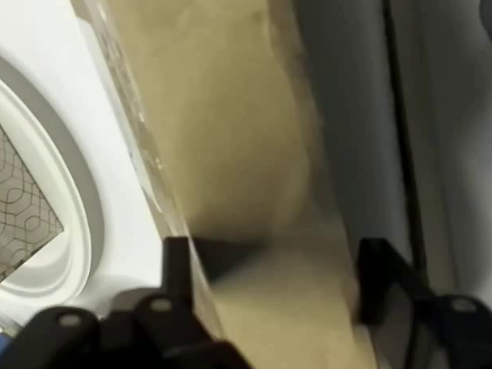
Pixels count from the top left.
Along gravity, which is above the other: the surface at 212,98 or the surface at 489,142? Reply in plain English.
The surface at 212,98 is higher.
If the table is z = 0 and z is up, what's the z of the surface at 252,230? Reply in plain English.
Its height is 4.8 inches.
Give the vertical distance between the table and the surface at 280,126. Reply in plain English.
It's 4.5 inches up.
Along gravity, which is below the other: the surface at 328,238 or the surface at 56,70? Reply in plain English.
The surface at 56,70 is lower.
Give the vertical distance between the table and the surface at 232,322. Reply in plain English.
Its height is 5.1 inches.
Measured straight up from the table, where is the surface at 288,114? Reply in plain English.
Its height is 4.4 inches.
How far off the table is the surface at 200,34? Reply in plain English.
It's 4.6 inches up.
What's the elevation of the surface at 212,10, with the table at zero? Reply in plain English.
Its height is 4.5 inches.
